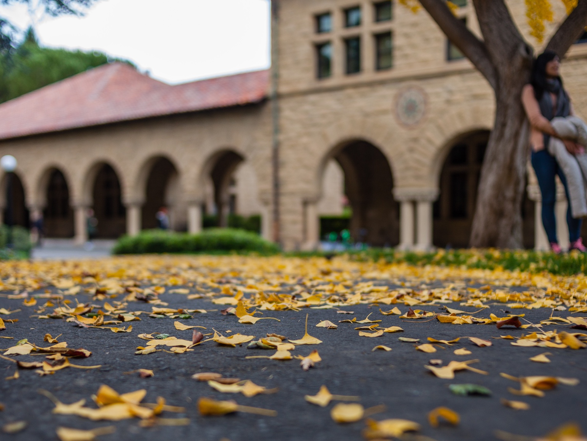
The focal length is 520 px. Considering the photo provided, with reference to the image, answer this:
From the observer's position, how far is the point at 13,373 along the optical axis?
7.92 ft

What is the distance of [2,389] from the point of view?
2.17 meters

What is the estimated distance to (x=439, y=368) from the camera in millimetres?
2279

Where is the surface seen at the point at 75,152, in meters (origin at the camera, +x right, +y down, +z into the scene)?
(-9.05, -2.82, 21.97)

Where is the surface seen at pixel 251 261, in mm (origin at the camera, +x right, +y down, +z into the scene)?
(-769, 751, 9608)

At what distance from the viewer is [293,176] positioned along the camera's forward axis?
53.9 ft

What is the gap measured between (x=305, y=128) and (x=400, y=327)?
13.4 metres

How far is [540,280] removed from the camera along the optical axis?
526cm

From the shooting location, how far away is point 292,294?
15.2 ft

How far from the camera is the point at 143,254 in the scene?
14.2 m

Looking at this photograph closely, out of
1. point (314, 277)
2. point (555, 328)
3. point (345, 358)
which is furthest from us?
point (314, 277)

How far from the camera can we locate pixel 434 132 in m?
13.7

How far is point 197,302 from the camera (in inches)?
177

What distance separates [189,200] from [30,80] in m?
29.6

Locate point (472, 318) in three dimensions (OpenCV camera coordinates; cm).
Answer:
(117, 64, 340)

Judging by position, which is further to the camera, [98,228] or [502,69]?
[98,228]

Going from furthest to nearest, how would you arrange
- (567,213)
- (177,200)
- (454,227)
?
(177,200) > (454,227) > (567,213)

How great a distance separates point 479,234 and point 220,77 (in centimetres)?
1410

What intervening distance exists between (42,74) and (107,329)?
144 ft

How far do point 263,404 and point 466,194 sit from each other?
1688cm

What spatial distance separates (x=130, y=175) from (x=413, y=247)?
11.5 metres

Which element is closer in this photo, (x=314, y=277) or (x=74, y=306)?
(x=74, y=306)

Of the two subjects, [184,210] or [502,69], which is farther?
[184,210]
